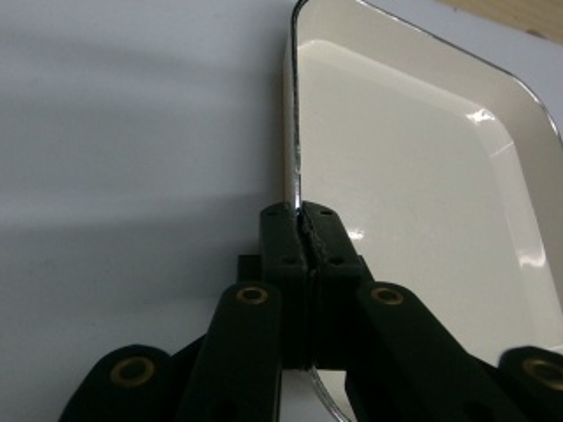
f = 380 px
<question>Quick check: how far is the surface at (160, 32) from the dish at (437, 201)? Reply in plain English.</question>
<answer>A straight line from the surface at (160, 32) to the dish at (437, 201) would be 6.0 in long.</answer>
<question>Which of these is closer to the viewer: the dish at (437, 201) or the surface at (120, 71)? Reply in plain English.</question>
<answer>Between the surface at (120, 71) and the dish at (437, 201), the nearer to the camera turns out to be the surface at (120, 71).</answer>
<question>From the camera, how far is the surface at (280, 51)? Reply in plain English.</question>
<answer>The depth at the surface at (280, 51) is 6.6 in.</answer>
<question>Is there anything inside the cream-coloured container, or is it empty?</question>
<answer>It looks empty.</answer>
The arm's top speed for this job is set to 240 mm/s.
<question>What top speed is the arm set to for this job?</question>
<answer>The arm's top speed is set to 240 mm/s.</answer>
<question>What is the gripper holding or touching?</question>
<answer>The rim of a cream tray.</answer>
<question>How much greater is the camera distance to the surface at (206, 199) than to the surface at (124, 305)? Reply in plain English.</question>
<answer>The distance from the camera to the surface at (206, 199) minus the distance to the surface at (124, 305) comes out to 0.9 in.</answer>
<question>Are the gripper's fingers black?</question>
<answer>Yes, they are.</answer>
